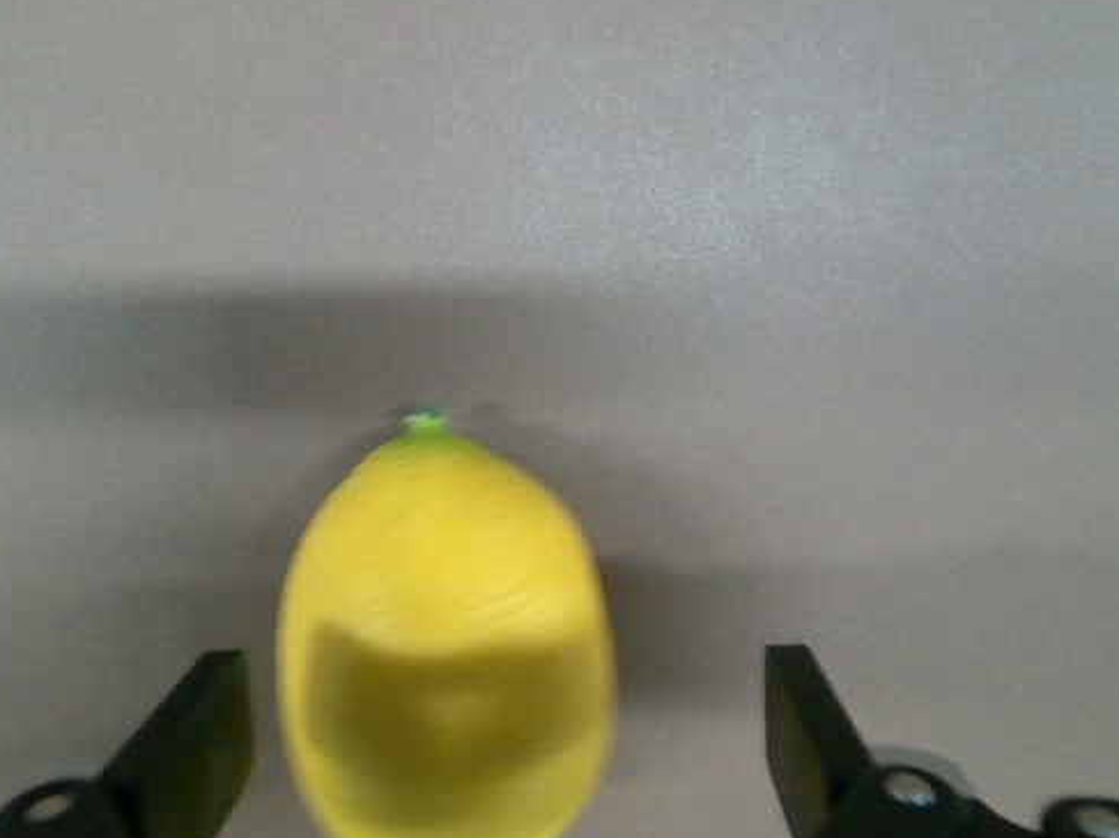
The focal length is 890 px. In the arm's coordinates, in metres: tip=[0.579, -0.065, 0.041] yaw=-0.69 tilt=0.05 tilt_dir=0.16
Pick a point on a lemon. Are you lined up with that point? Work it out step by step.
Lemon: pixel (444, 646)
Where the gripper would land: (510, 662)
Error right in the image ≈ -0.011 m
Error up in the image ≈ 0.008 m
Image right, in the arm's axes = (cos(yaw), sin(yaw)) = (cos(-0.69), sin(-0.69)) = (0.771, -0.637)
Image up, in the arm's axes = (-sin(yaw), cos(yaw)) = (0.637, 0.771)
Move = error right × image right + error up × image up = -0.011 × (0.771, -0.637) + 0.008 × (0.637, 0.771) = (-0.003, 0.013) m
Target = tip + move = (0.579, -0.065) + (-0.003, 0.013) = (0.576, -0.052) m
Length of the move = √((-0.003)² + 0.013²) = 0.013 m
Lined up (within 0.02 m)? 0.013 < 0.02, so yes
